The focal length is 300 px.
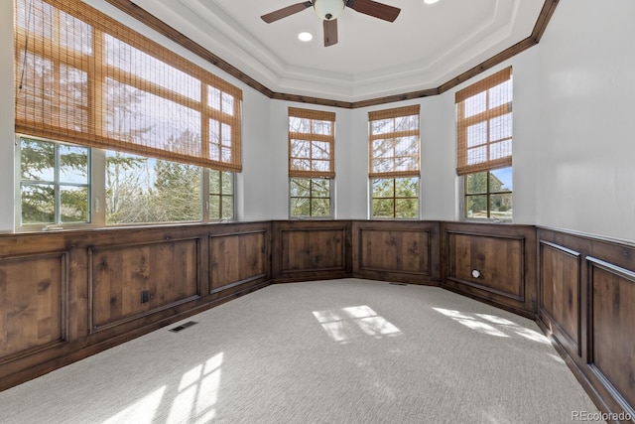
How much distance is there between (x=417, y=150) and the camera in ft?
15.5

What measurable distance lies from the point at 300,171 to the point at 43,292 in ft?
11.4

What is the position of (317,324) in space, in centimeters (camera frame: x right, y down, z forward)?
(-1, 113, 301)

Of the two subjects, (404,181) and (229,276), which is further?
(404,181)

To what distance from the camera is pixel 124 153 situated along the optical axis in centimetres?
274

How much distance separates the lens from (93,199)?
2533 mm

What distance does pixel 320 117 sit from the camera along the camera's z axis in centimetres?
498

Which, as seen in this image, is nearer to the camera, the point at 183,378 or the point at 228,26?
the point at 183,378

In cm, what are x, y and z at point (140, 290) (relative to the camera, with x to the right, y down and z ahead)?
(-166, 73, 279)

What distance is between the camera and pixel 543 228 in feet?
9.59

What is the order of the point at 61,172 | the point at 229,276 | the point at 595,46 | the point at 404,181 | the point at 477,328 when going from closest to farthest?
the point at 595,46
the point at 61,172
the point at 477,328
the point at 229,276
the point at 404,181

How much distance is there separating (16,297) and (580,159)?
13.2 ft

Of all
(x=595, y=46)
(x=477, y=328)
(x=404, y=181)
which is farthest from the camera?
(x=404, y=181)

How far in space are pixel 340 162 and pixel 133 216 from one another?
323cm

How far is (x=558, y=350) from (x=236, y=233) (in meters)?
3.53

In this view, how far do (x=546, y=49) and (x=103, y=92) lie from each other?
415 cm

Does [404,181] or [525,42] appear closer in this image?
[525,42]

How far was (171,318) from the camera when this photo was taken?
3.04 metres

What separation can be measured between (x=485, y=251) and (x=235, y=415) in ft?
11.1

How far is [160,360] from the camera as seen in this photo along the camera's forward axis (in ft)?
7.45

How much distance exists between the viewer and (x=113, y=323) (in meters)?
2.54

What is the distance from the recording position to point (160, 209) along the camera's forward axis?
314 centimetres

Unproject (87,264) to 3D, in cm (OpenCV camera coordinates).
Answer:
(-182, 42, 236)
